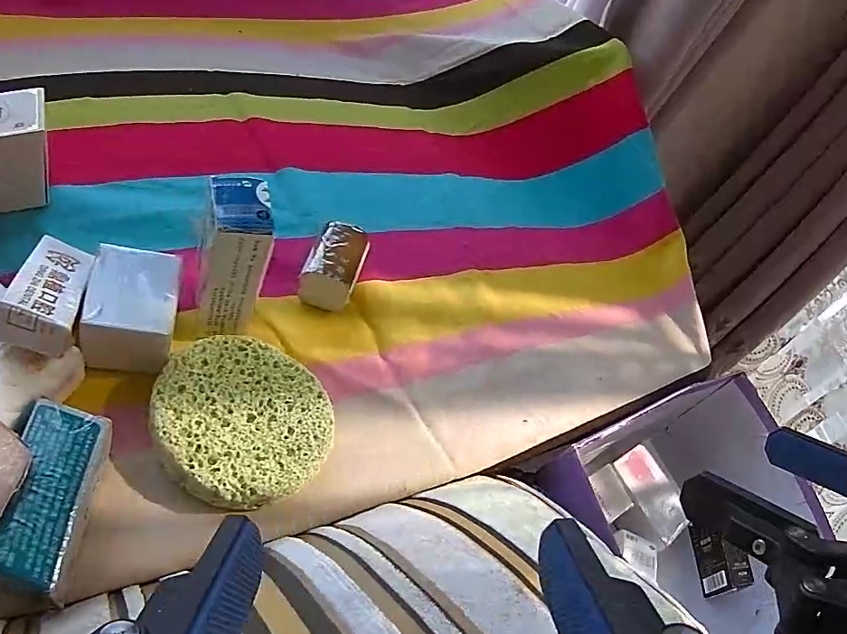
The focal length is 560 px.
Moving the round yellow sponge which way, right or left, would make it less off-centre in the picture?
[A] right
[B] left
A

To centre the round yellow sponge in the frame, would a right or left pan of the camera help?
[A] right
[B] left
B

